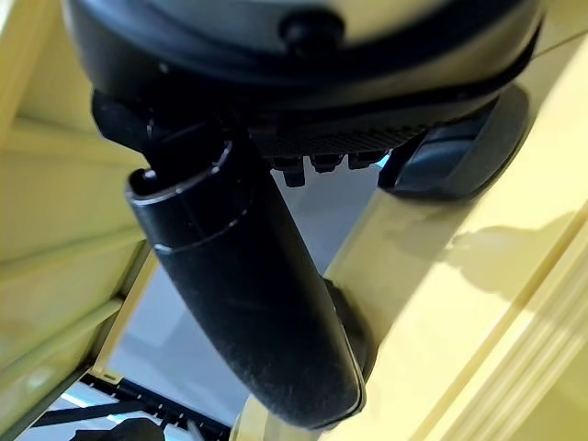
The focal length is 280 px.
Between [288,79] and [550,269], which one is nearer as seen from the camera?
[288,79]

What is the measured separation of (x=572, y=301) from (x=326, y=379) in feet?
0.605

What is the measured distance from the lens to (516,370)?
0.170 m

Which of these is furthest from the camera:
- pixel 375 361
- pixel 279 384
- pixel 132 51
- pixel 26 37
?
pixel 375 361

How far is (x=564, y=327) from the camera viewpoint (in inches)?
6.51

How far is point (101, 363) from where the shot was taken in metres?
0.605

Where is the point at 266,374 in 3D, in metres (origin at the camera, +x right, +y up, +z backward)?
(-0.006, -0.035, -0.066)

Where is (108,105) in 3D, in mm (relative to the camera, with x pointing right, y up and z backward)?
(-35, 24, -54)

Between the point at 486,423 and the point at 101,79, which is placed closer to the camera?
the point at 101,79

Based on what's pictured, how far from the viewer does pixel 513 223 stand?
214mm

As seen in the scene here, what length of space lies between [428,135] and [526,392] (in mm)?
309

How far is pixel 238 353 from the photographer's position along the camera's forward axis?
0.209 feet

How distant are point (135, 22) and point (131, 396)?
81.1 centimetres

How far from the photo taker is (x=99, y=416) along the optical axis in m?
0.569

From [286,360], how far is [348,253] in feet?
1.578

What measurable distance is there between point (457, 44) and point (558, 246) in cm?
19.4

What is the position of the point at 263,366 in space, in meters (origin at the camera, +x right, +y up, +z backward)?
(-0.007, -0.032, -0.065)

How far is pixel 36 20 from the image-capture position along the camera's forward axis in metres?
0.160

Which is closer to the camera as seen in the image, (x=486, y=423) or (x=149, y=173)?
(x=149, y=173)

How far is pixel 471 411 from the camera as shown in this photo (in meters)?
0.176

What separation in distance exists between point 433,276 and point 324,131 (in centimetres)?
25.5

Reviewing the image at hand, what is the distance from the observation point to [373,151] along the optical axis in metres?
0.087

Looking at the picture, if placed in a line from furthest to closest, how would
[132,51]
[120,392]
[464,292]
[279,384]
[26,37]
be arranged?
[120,392], [464,292], [26,37], [279,384], [132,51]
